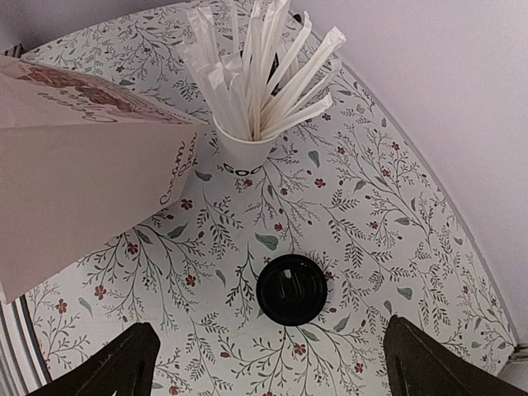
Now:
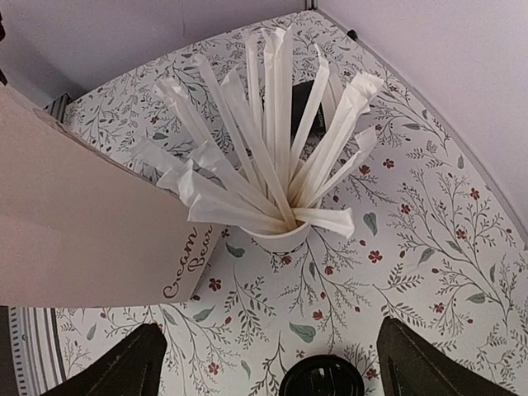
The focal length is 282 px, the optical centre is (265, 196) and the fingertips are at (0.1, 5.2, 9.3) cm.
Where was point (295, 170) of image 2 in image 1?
[266, 102]
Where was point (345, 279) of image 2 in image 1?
[297, 198]
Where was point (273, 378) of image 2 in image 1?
[246, 283]
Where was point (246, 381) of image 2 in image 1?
[222, 289]
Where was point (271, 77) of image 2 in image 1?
[268, 27]
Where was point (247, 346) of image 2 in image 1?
[220, 256]
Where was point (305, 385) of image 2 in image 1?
[276, 287]
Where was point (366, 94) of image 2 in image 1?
[340, 38]
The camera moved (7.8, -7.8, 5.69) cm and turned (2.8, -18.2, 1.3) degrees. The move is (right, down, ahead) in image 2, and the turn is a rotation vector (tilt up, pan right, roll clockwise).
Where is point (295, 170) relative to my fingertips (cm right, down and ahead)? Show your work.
In image 1: (266, 102)
Lens distortion: small
Without the rotation = (266, 102) rotated by (-2.8, 18.2, -1.3) degrees = (356, 112)
Shift in x = 356 - 295 = 61 px
Pixels from centre = 356 - 265 = 91 px
Depth = (focal length × move right - pixels from centre × move ahead) / shift = (282 × 7.8 - 91 × 5.69) / 61 = (2199.6 - 517.79) / 61 = 1681.81 / 61 = 27.6 cm
Right of the camera = (x - centre x) × depth / focal length = (295 - 265) × 27.6 / 282 = 2.9 cm
Down from the camera = (y - centre y) × depth / focal length = (170 - 196) × 27.6 / 282 = -2.5 cm
Offset = (right, down, depth) - fingertips = (2.9, -2.5, 27.6) - (0.1, 5.2, 9.3) = (2.8, -7.7, 18.3) cm
Between the fingers? no
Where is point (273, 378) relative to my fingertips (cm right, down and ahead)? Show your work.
In image 1: (246, 283)
Lens distortion: too large to triangulate
Depth by eye ≈ 27.1 cm
Right of the camera ≈ 0.9 cm
Down from the camera ≈ 20.5 cm
Offset = (right, down, depth) - fingertips = (0.9, 20.5, 27.1) - (0.1, 5.2, 9.3) = (0.8, 15.3, 17.8) cm
Between the fingers? no
